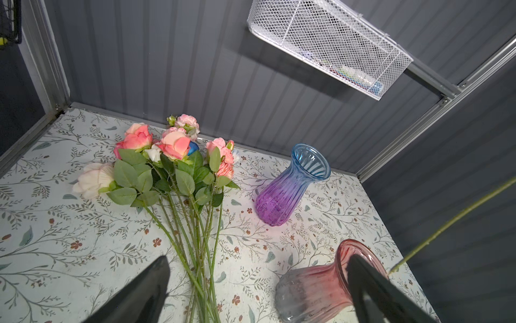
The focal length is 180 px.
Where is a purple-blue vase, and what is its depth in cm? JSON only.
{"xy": [278, 199], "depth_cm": 45.0}
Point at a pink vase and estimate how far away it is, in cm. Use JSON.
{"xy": [312, 292], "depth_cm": 31.1}
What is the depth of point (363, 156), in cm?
86.9
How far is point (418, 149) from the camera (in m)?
0.741
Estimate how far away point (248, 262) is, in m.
0.429
